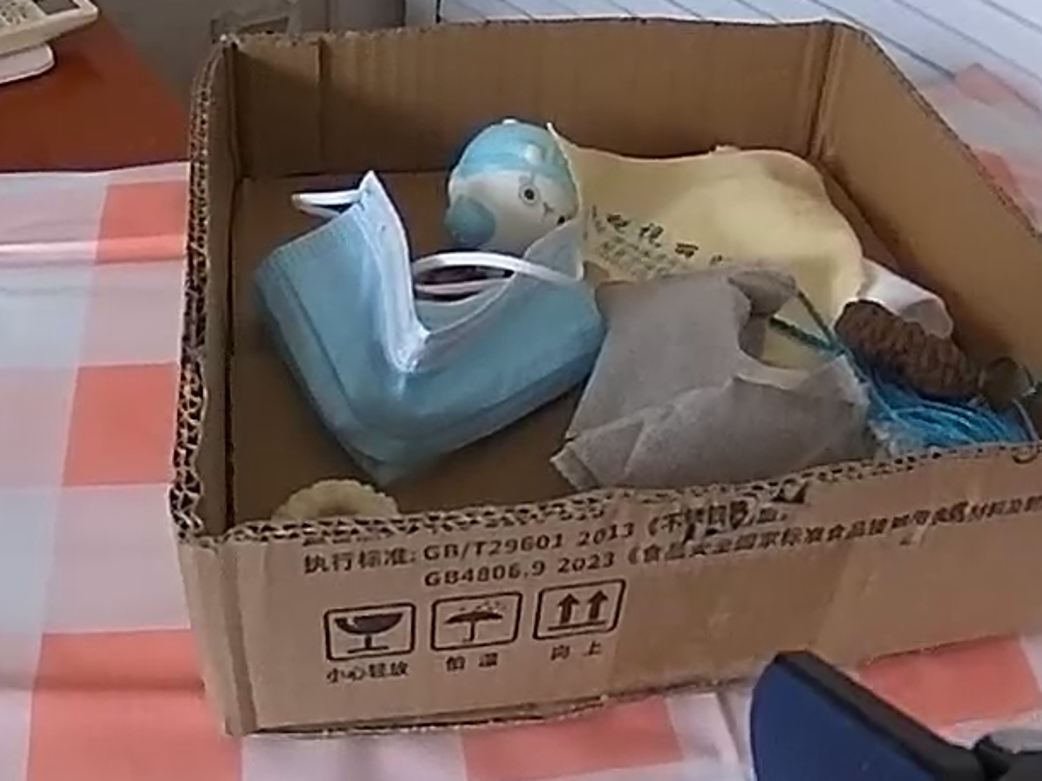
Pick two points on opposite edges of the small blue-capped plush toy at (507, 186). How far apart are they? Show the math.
True size ≈ 4.2 cm
Edge pixels: (449, 181), (578, 193)
Size in the image = √((578 - 449)² + (193 - 181)²) = 130 px
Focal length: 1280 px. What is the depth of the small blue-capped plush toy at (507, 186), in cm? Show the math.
Depth = focal length · true size / size in the image = 1280 · 4.2 / 130 = 41.4 cm
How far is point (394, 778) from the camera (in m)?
0.297
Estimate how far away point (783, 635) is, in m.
0.295
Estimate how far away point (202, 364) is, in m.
0.298
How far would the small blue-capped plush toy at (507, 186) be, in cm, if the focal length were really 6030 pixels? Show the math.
Depth = focal length · true size / size in the image = 6030 · 4.2 / 130 = 194.8 cm
